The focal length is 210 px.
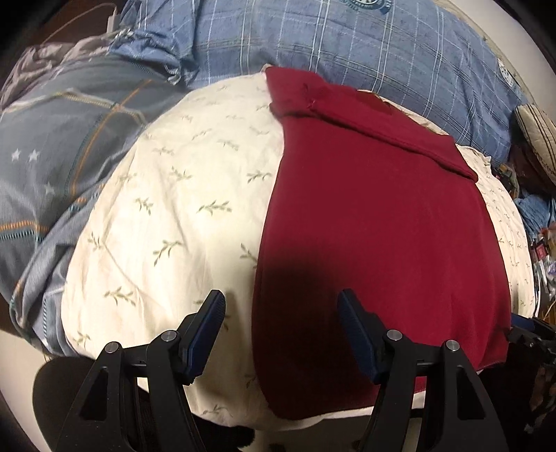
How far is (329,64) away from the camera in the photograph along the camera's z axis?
0.343 meters

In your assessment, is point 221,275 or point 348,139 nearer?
point 221,275

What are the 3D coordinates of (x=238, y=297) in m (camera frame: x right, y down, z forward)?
(-0.027, 0.040, 0.134)

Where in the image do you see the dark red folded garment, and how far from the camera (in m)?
(374, 222), 0.176 m

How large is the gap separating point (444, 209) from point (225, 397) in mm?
300

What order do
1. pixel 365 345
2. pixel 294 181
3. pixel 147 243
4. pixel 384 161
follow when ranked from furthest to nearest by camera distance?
pixel 384 161, pixel 294 181, pixel 147 243, pixel 365 345

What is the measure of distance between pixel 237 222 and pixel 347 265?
8.8cm

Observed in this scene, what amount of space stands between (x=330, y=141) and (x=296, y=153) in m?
0.051

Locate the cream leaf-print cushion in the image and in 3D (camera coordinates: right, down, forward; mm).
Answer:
[181,208], at (-80, -23, 159)

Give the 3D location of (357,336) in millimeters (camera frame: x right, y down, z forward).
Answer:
(34, 44, 83)

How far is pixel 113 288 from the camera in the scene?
0.117 meters

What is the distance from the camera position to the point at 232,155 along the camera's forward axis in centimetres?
19.8

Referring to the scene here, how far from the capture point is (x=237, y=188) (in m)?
0.176

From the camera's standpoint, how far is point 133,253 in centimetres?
13.3

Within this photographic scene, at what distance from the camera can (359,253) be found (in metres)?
0.159

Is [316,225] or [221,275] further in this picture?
[316,225]

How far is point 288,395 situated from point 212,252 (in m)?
0.109

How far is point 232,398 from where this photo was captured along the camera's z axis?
0.353ft

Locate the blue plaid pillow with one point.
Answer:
[348,38]

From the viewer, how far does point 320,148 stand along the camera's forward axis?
211mm
